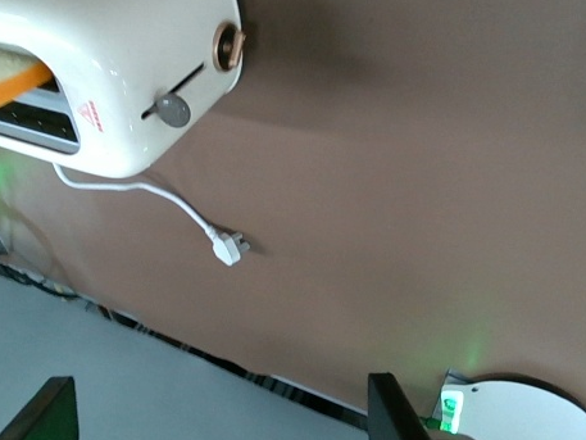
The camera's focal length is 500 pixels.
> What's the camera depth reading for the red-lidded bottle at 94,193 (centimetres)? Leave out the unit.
not found
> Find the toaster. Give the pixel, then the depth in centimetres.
118,13, 29.8 centimeters
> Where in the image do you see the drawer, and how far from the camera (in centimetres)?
not in frame
